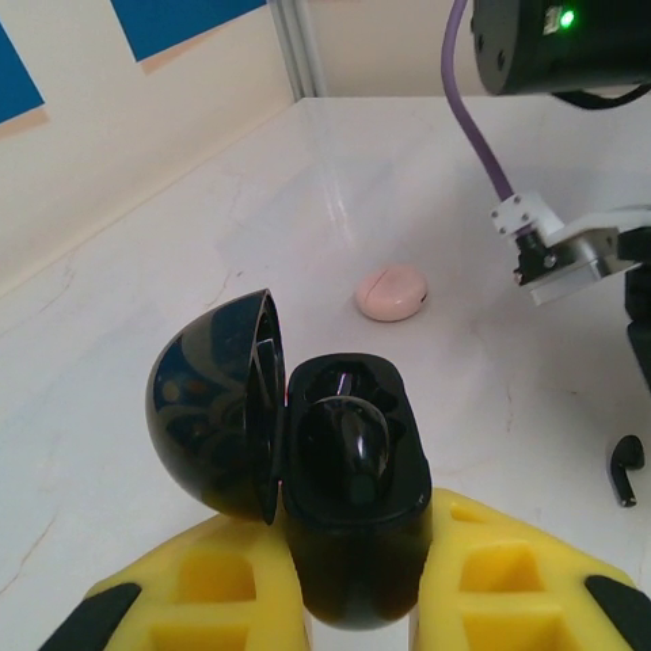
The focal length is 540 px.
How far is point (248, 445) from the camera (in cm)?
6.2
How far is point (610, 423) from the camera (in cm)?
27.1
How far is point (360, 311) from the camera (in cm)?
38.3
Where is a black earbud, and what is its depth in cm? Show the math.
Location: (629, 457)
Edges: (627, 436), (627, 506)
Size in the image = 506 - 436 = 70 px
Actual size: about 3.4 cm
Depth = focal length * actual size / size in the image = 540 * 3.4 / 70 = 26.2 cm
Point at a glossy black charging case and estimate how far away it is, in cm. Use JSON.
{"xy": [341, 448], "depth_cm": 6.7}
